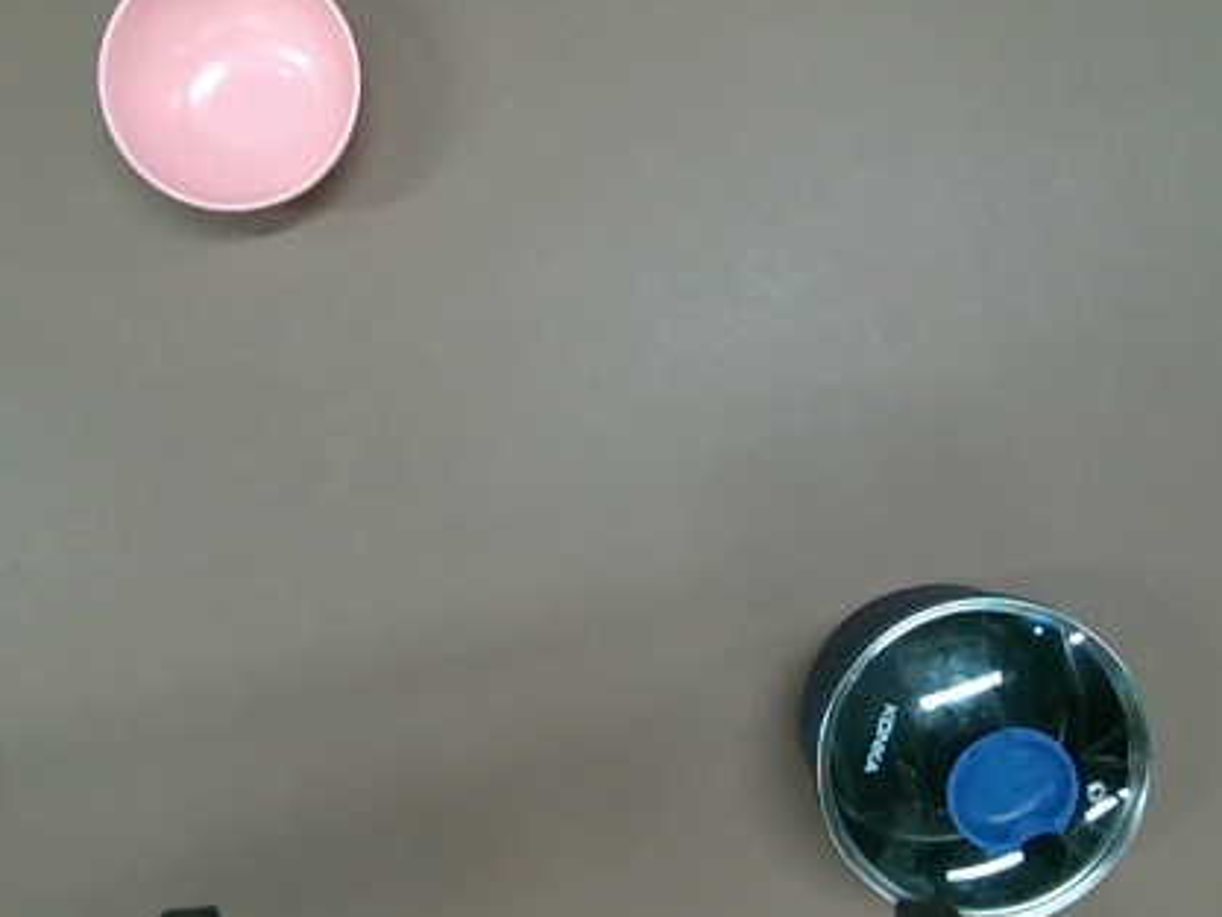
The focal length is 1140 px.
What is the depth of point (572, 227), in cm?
64.3
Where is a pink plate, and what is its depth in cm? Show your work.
Pixel: (230, 74)
Edge pixels: (101, 79), (358, 79)
Apparent span = 358 - 101 = 257 px
Physical span: about 13.3 cm
Depth = focal length * physical span / apparent span = 1140 * 13.3 / 257 = 59.0 cm
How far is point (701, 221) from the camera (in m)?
0.643
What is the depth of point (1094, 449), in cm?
64.9
